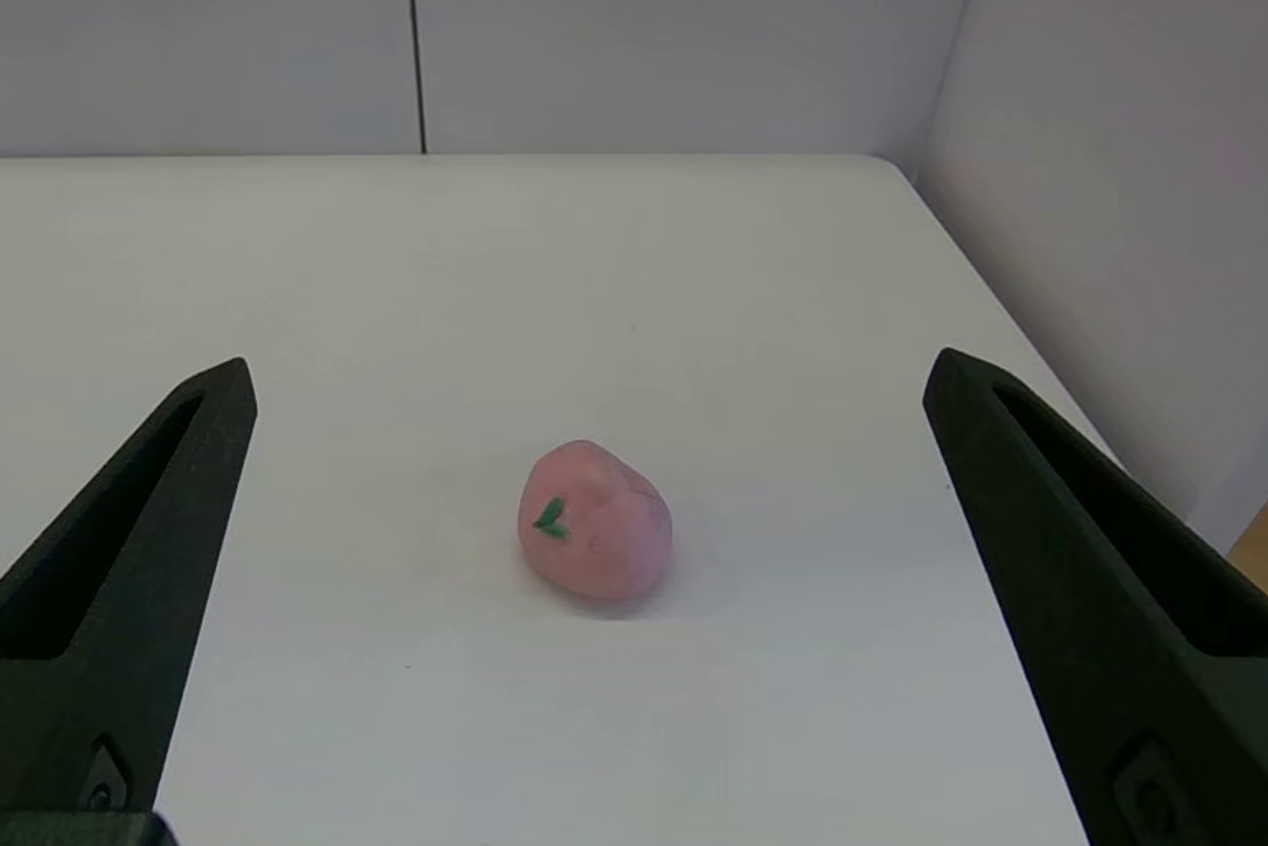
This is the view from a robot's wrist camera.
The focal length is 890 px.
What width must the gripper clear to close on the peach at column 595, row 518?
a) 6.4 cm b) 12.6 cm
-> a
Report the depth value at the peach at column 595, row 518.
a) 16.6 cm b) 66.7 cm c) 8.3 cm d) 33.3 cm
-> d
